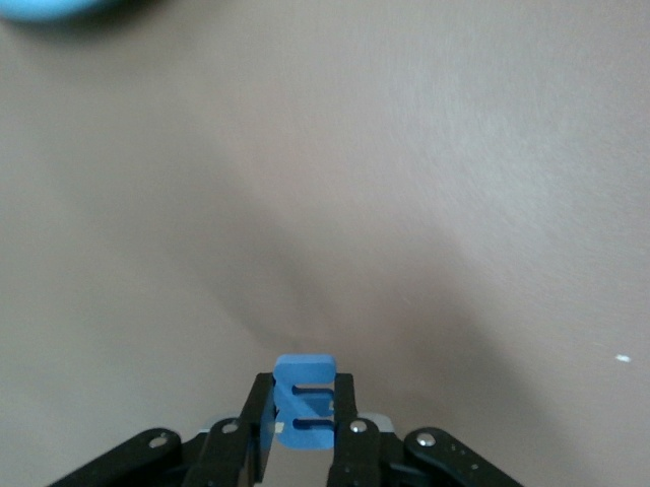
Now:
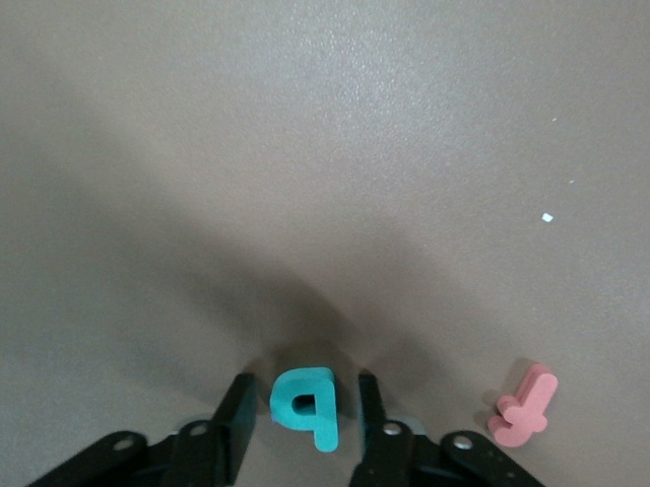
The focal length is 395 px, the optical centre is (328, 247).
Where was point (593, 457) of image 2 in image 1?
out of view
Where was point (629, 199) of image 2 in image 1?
out of view
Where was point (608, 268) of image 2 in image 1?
out of view
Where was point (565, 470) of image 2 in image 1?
out of view
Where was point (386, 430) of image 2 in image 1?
on the gripper
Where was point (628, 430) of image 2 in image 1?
out of view
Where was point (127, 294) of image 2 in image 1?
out of view
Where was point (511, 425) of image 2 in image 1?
out of view
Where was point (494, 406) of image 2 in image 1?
out of view
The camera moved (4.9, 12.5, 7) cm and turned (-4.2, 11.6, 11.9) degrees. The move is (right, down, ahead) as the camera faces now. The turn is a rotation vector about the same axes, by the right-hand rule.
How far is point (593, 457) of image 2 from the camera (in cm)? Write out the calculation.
Same point in image 1: out of view, so can't triangulate
Depth ≈ 15.5 cm
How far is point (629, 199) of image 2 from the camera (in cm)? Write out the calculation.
Same point in image 1: out of view, so can't triangulate
Depth ≈ 13.6 cm
